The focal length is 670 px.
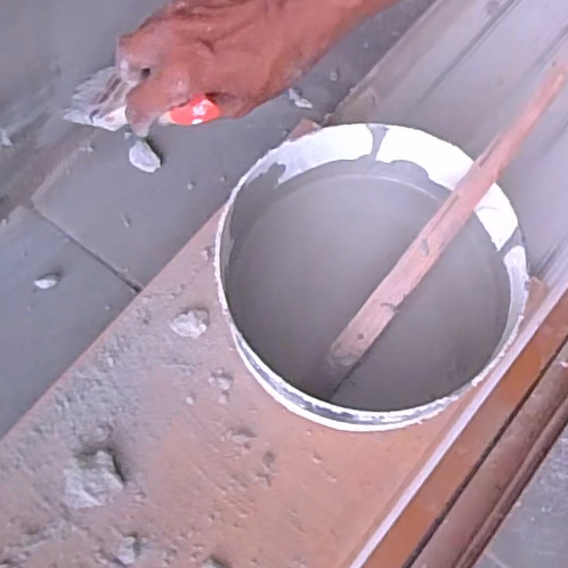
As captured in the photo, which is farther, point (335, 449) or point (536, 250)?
point (536, 250)

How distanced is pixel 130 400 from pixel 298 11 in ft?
0.834

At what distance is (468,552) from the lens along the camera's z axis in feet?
1.397

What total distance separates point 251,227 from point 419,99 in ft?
0.589

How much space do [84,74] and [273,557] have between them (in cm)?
37.4

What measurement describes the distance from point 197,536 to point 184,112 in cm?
25.6

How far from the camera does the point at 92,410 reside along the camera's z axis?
1.406 ft

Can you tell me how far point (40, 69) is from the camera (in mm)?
486

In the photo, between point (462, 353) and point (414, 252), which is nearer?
point (414, 252)

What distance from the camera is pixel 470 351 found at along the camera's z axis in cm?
43.9

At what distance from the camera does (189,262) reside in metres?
0.463

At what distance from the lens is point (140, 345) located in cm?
44.2

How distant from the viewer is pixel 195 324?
0.442 meters

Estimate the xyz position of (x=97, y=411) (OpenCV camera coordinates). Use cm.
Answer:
(-11.9, 8.1, 42.8)

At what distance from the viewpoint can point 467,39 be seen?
0.534m

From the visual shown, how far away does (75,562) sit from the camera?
1.309 ft

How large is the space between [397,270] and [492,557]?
202 millimetres

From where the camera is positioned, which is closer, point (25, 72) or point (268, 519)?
point (268, 519)

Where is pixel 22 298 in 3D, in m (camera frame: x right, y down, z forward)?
(-0.197, 0.011, 0.512)

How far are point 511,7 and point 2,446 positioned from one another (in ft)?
1.632

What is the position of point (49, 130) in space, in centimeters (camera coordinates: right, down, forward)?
(-18.0, -11.8, 52.6)
